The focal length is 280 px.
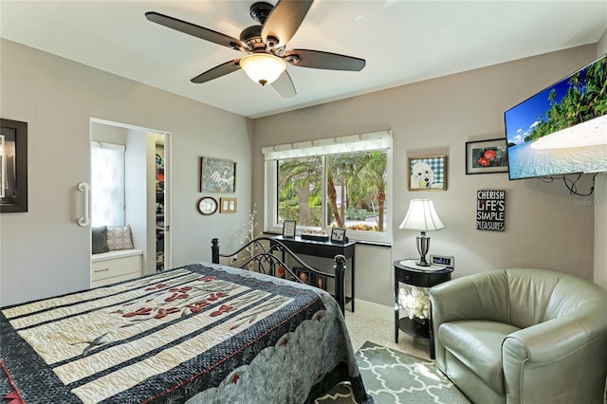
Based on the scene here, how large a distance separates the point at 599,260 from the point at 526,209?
56 centimetres

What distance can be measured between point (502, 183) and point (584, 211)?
1.85 feet

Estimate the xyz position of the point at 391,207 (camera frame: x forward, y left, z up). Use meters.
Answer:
(3.07, -0.96, -0.06)

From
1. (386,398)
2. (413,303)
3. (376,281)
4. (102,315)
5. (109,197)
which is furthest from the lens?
(109,197)

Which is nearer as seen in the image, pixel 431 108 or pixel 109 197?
pixel 431 108

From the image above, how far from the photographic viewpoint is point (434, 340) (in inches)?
83.7

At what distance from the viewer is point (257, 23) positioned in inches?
72.2

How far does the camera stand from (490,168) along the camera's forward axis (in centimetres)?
250

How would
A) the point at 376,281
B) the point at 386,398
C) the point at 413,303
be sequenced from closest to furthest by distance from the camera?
the point at 386,398 → the point at 413,303 → the point at 376,281

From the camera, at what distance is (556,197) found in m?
2.24

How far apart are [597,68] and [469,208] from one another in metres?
1.36

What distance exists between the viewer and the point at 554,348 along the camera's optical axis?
53.6 inches

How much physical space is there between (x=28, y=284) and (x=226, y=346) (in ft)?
6.96

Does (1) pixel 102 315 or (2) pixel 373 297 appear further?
(2) pixel 373 297

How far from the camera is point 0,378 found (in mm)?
953

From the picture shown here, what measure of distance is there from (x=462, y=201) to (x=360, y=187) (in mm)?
1095

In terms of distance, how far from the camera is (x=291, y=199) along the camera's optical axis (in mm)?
3957

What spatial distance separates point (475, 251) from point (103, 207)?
467 centimetres

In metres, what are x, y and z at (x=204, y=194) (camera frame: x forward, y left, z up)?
(3.53, 1.24, 0.09)

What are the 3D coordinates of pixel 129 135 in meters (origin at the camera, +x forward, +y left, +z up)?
(4.12, 2.55, 0.98)

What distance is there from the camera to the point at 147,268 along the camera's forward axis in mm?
3896

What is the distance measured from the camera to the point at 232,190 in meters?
3.87

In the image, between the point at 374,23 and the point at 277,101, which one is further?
the point at 277,101
